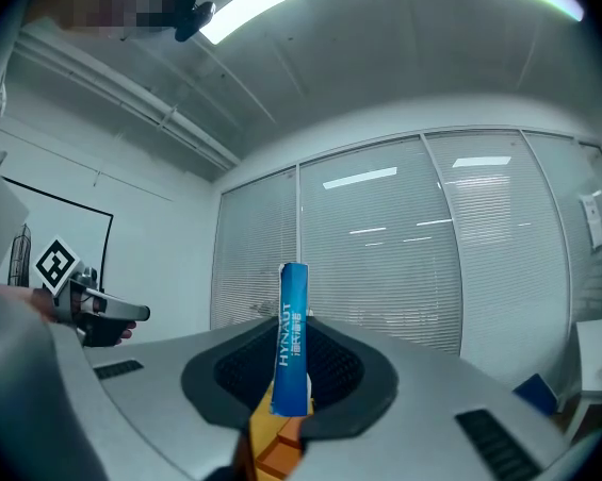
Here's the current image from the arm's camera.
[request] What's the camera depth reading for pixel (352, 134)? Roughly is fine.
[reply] 1.3 m
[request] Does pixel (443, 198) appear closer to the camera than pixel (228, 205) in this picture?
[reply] yes
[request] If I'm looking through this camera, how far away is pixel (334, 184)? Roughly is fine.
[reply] 1.3 m
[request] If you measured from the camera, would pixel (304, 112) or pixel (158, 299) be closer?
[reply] pixel (158, 299)
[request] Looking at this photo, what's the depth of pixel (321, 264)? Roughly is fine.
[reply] 1.2 m
